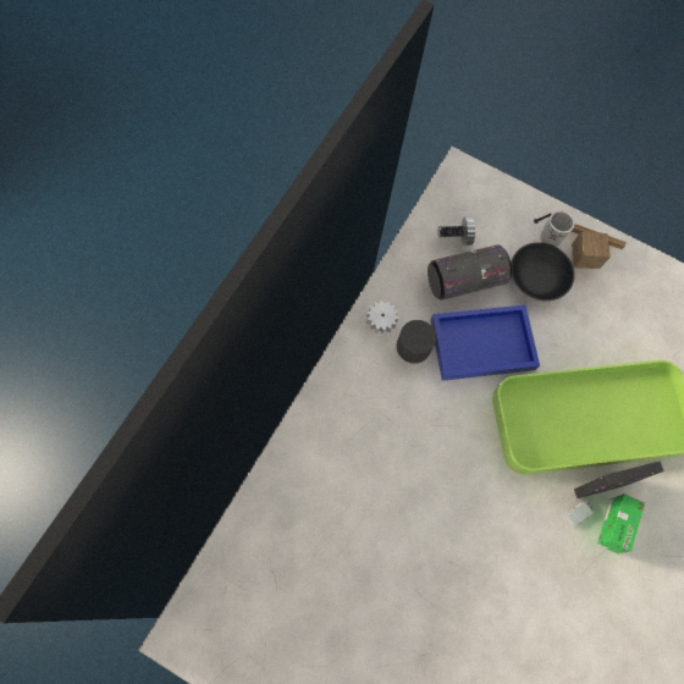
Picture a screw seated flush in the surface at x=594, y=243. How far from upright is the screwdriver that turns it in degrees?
0
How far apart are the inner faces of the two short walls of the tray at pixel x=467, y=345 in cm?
14
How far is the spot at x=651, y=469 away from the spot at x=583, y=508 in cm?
13
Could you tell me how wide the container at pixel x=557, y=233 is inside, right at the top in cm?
4
